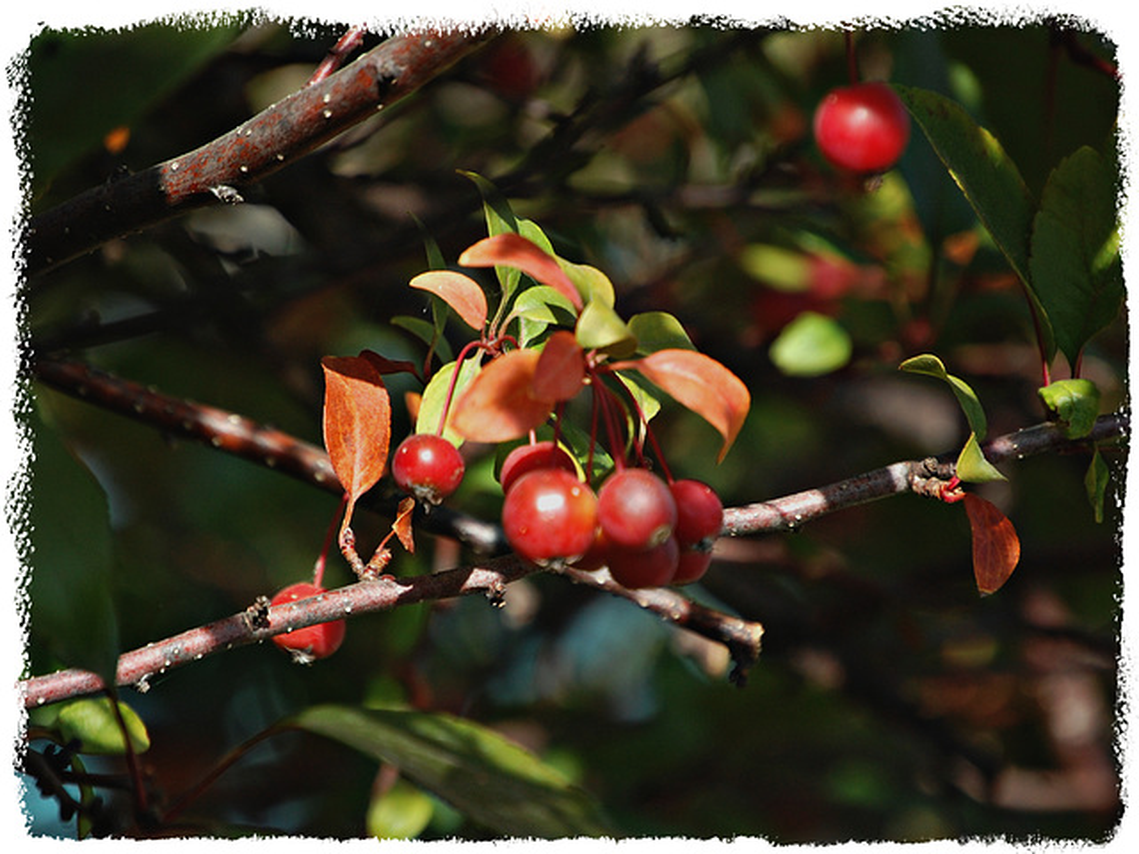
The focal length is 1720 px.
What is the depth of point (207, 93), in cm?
38.5
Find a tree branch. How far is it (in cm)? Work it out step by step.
Location: (246, 148)
Opposite edges: (29, 258), (488, 31)
Span in the image = sqrt((488 - 29)**2 + (258 - 31)**2) = 512 px
True span ~ 7.4 cm
Depth = focal length * true span / span in the image = 1720 * 7.4 / 512 = 24.9 cm
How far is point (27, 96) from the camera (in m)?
0.274
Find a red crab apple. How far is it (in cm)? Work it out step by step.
Location: (550, 516)
Opposite edges: (525, 474), (573, 559)
Span in the image = sqrt((573 - 525)**2 + (559 - 474)**2) = 98 px
True span ~ 1.3 cm
Depth = focal length * true span / span in the image = 1720 * 1.3 / 98 = 22.8 cm
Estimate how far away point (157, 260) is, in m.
0.398
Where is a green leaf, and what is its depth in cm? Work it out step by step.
Location: (465, 769)
Opposite edges: (308, 708), (611, 829)
Span in the image = sqrt((611 - 308)**2 + (829 - 708)**2) = 326 px
True span ~ 5.2 cm
Depth = focal length * true span / span in the image = 1720 * 5.2 / 326 = 27.4 cm
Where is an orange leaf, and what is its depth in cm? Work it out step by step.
Location: (356, 424)
Opposite edges: (347, 523), (351, 356)
Span in the image = sqrt((351 - 347)**2 + (523 - 356)**2) = 167 px
True span ~ 2.5 cm
Depth = focal length * true span / span in the image = 1720 * 2.5 / 167 = 25.7 cm
